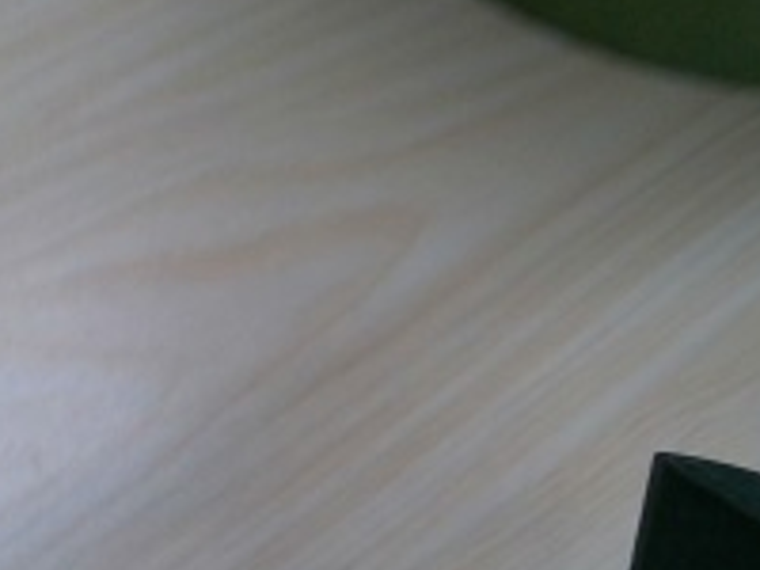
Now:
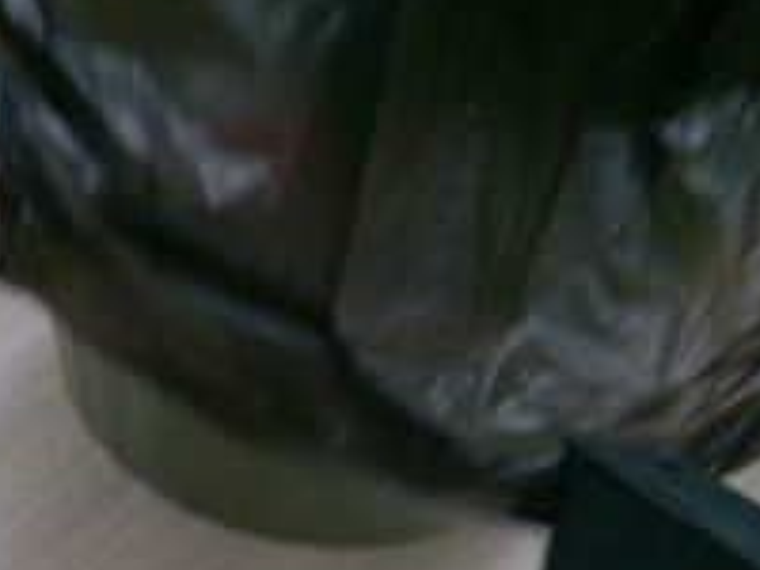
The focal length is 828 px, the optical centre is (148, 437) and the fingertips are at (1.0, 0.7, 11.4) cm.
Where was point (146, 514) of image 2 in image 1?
[463, 16]
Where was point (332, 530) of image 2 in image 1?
[719, 60]
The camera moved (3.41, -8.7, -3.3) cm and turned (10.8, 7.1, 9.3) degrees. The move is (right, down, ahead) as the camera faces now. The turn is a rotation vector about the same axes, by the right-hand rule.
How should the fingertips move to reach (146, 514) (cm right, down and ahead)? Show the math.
Same point in image 1: (463, 16)
Lens distortion: small
Without the rotation = (463, 16) rotated by (-10.8, -7.1, -9.3) degrees = (280, 175)
Parallax in y = 175 - 514 = -339 px
Pixels from centre = 175 - 437 = -262 px
Depth = (focal length · move down - pixels from centre · move ahead) / parallax = (828 · (-8.7) - (-262) · (-3.3)) / (-339) = (-7203.6 - 864.6) / (-339) = -8068.2 / (-339) = 23.8 cm
Right of the camera = (x - centre x) · depth / focal length = (146 - 148) · 23.8 / 828 = -0.1 cm
Down from the camera = (y - centre y) · depth / focal length = (514 - 437) · 23.8 / 828 = 2.2 cm
Offset = (right, down, depth) - fingertips = (-0.1, 2.2, 23.8) - (1.0, 0.7, 11.4) = (-1.1, 1.5, 12.4) cm
Between the fingers? no
